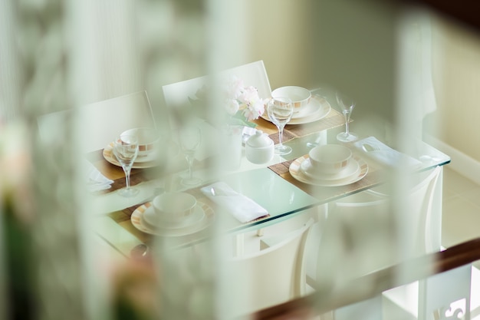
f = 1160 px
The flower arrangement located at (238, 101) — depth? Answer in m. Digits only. 4.89
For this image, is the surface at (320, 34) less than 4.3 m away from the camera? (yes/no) Yes
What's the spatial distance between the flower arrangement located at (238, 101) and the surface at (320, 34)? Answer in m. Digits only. 2.97
